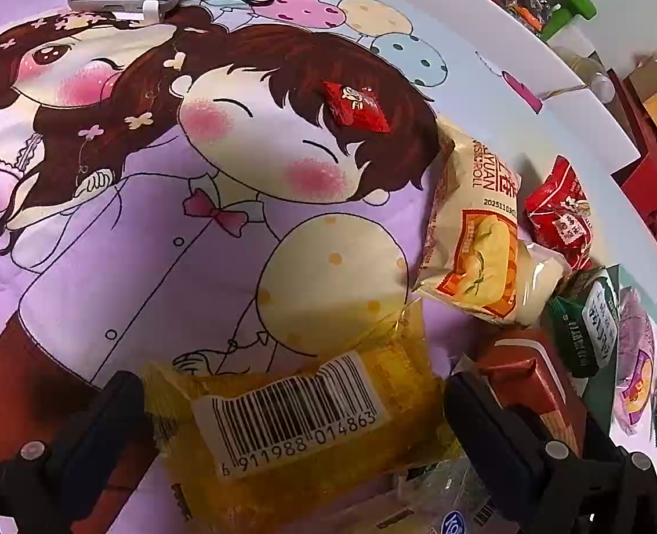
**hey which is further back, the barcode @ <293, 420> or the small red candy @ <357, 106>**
The small red candy

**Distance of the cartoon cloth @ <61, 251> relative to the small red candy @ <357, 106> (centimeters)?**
14.6 centimeters

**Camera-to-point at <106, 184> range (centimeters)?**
12.2 centimeters

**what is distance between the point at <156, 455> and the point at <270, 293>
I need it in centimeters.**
7.6 centimeters

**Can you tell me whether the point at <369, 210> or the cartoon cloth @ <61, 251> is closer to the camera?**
The cartoon cloth @ <61, 251>

